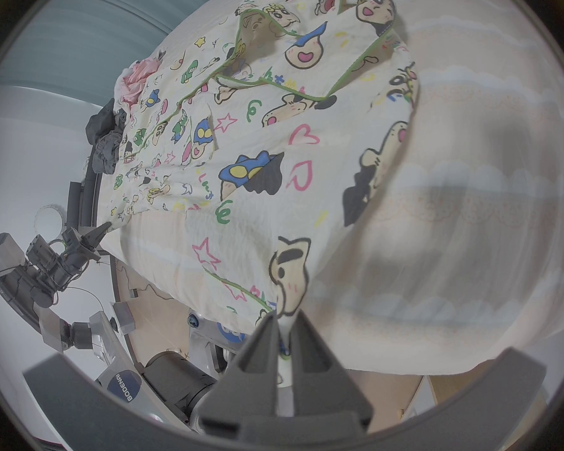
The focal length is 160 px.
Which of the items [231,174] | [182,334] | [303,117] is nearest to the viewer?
[303,117]

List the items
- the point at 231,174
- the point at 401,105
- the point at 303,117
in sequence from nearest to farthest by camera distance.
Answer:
the point at 401,105 → the point at 303,117 → the point at 231,174

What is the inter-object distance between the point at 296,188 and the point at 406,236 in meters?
0.07

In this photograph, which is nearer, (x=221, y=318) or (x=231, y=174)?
(x=231, y=174)

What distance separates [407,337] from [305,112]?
168mm

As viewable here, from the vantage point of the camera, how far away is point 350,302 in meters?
0.10

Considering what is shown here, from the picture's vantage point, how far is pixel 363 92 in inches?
3.21

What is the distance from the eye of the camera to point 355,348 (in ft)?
0.31

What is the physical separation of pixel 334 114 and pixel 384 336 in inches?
5.94

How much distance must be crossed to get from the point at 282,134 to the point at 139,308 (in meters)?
2.14

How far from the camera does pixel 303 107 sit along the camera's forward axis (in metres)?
0.11

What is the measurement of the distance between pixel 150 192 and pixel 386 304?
28.0 cm

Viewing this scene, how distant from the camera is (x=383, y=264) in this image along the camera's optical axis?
84 mm

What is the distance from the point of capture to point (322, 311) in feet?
0.34

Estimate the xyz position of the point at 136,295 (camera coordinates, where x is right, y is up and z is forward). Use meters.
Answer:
(-1.550, -0.750, 1.281)

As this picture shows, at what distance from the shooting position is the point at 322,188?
0.08 meters

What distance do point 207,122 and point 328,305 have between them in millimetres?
202

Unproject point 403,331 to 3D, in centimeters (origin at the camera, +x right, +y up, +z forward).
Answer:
(7.8, -6.8, 7.8)

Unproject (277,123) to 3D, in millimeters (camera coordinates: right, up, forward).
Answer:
(-3, 78, 112)

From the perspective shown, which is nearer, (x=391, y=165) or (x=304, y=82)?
(x=391, y=165)

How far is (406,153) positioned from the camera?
0.07 m

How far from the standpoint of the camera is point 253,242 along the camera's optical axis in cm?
10.7

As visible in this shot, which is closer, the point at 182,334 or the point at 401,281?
the point at 401,281
